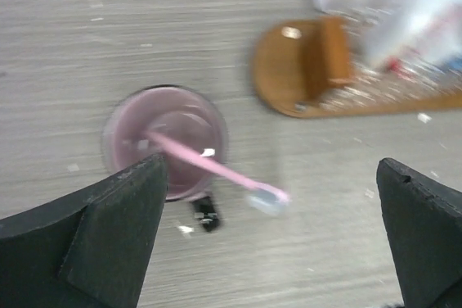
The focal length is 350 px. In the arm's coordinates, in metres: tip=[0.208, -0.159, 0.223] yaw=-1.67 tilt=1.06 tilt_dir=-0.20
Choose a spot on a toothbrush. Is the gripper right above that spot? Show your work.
Toothbrush: at (268, 198)
Going straight down, the gripper lands at: (239, 178)
Gap right in the picture: about 0.031 m
Gap up in the picture: about -0.020 m
Picture right, in the arm's axes = (cos(yaw), sin(yaw)) = (cos(-1.67), sin(-1.67)) = (-0.099, -0.995)
Picture up, in the arm's axes = (-sin(yaw), cos(yaw)) = (0.995, -0.099)
Move = gap right * picture right + gap up * picture up = 0.031 * (-0.099, -0.995) + (-0.020) * (0.995, -0.099) = (-0.023, -0.029) m
New position = tip + move = (0.208, -0.159) + (-0.023, -0.029) = (0.185, -0.188) m
Length of the move = sqrt((-0.023)^2 + (-0.029)^2) = 0.037 m
Lined up (within 0.02 m)? 0.037 >= 0.02, so no
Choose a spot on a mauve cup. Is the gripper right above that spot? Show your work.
Mauve cup: at (168, 110)
Going straight down, the gripper lands at: (239, 178)
Gap right in the picture: about -0.063 m
Gap up in the picture: about 0.053 m
Picture right, in the arm's axes = (cos(yaw), sin(yaw)) = (cos(-1.67), sin(-1.67)) = (-0.099, -0.995)
Picture up, in the arm's axes = (-sin(yaw), cos(yaw)) = (0.995, -0.099)
Move = gap right * picture right + gap up * picture up = -0.063 * (-0.099, -0.995) + 0.053 * (0.995, -0.099) = (0.059, 0.057) m
New position = tip + move = (0.208, -0.159) + (0.059, 0.057) = (0.267, -0.102) m
Length of the move = sqrt(0.059^2 + 0.057^2) = 0.082 m
Lined up (within 0.02 m)? 0.082 >= 0.02, so no
